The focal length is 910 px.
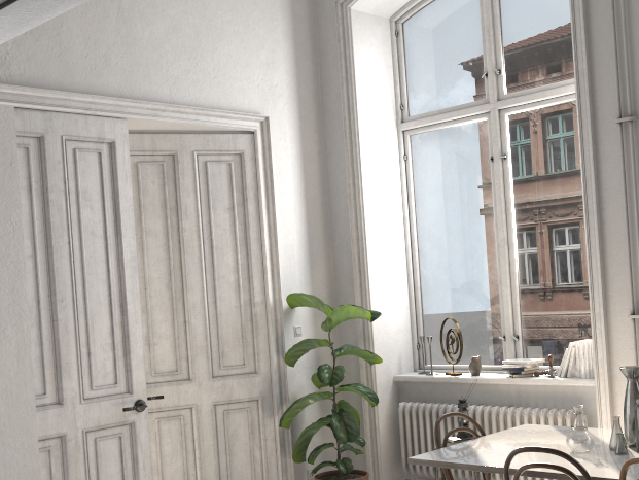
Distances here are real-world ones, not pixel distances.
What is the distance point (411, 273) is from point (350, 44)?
1805 millimetres

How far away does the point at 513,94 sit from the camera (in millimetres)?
6551

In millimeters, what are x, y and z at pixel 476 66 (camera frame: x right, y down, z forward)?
(1156, -1268, 6791)

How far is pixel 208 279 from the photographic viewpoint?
255 inches

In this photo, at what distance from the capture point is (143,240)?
630cm

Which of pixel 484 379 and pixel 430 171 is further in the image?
pixel 430 171

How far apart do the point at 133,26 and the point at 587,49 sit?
2.85m

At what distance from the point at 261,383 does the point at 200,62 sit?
2.29 m

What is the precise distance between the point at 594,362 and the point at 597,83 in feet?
5.54

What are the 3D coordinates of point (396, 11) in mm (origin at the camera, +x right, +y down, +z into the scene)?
(603, -1775, 7254)

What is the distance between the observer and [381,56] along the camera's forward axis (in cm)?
719

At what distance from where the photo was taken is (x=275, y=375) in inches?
259

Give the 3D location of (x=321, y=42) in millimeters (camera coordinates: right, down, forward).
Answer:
(16, -1522, 7181)

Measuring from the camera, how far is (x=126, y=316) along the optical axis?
5749 millimetres

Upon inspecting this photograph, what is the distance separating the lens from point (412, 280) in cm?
717

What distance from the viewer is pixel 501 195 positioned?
6.59 metres

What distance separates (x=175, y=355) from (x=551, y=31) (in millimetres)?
3426

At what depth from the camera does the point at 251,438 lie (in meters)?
6.48

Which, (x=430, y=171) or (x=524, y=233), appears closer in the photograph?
(x=524, y=233)

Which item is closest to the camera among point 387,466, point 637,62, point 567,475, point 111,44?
point 567,475

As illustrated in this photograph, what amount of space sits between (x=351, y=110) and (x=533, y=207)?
61.2 inches

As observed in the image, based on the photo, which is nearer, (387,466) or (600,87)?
(600,87)

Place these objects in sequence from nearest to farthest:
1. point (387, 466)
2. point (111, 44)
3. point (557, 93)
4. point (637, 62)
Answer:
point (637, 62) → point (111, 44) → point (557, 93) → point (387, 466)
